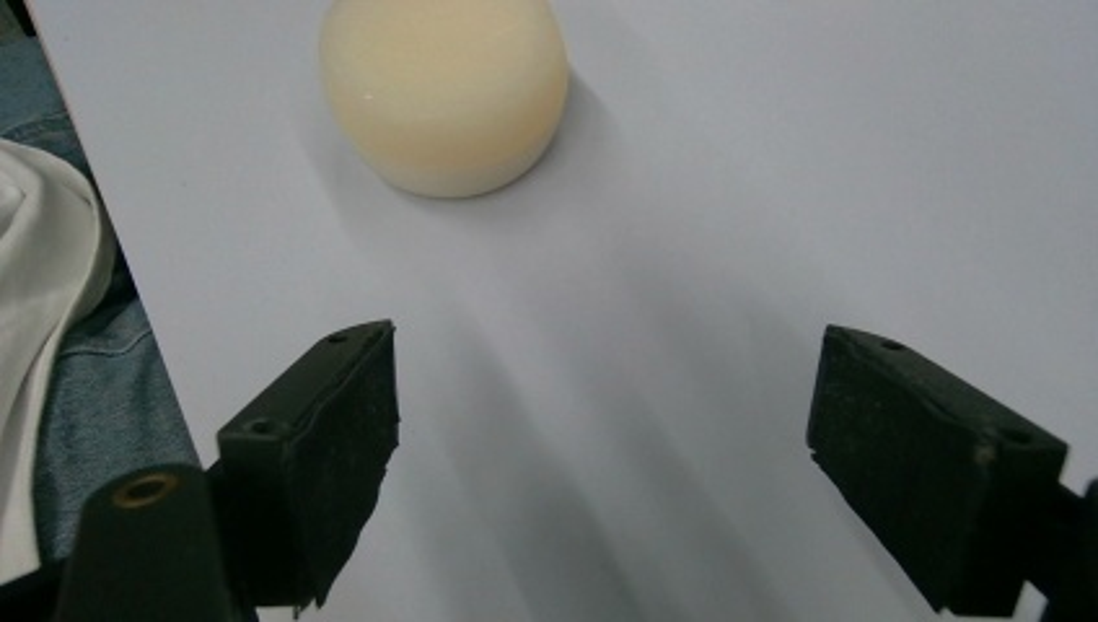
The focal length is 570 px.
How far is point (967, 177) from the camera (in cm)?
16.2
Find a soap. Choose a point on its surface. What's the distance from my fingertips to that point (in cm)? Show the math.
Where the fingertips would meet: pixel (592, 343), depth ~ 11.2 cm
Soap: pixel (444, 71), depth ~ 13.6 cm
Forward = object depth - fingertip depth = 13.6 - 11.2 = 2.4 cm
Right of the fingertips ~ -3.4 cm
Down from the fingertips ~ -6.4 cm
Distance = sqrt(forward**2 + right**2 + down**2) = sqrt(2.4**2 + (-3.4)**2 + (-6.4)**2) = 7.6 cm
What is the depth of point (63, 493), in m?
0.212
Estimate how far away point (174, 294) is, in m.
0.154
